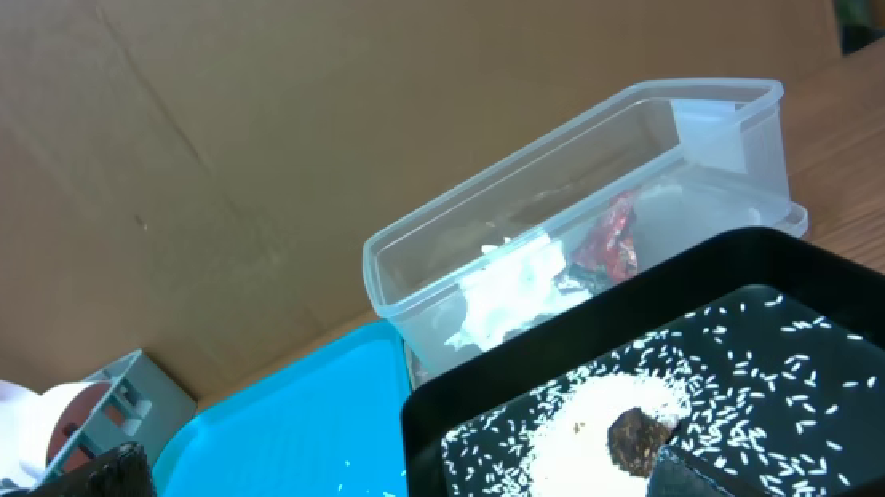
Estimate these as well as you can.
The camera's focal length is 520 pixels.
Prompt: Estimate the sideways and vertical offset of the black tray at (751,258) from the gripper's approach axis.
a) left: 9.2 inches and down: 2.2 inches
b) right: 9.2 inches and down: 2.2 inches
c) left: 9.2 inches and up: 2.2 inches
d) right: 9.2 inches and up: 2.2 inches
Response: b

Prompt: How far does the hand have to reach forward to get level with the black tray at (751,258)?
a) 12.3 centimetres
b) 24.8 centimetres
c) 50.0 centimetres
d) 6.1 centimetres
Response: b

